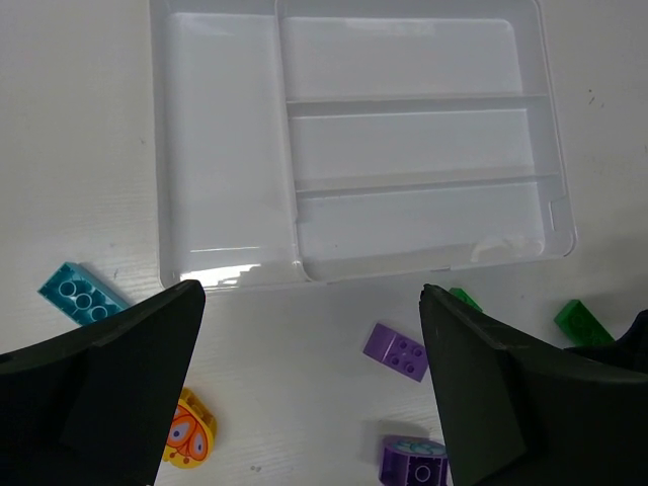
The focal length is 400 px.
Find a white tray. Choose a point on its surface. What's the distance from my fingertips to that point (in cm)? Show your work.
Where the fingertips would meet: at (307, 291), depth ≈ 14.9 cm
White tray: at (342, 139), depth ≈ 38.3 cm
Forward = object depth - fingertip depth = 38.3 - 14.9 = 23.4 cm
Right of the fingertips ≈ 2.4 cm
Down from the fingertips ≈ -12.0 cm
Total distance = √(forward² + right² + down²) = √(23.4² + 2.4² + (-12.0)²) = 26.4 cm
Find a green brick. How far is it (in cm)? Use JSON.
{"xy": [574, 319], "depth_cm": 40.3}
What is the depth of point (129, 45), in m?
0.36
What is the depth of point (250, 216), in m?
0.36
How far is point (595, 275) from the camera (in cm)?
42.1
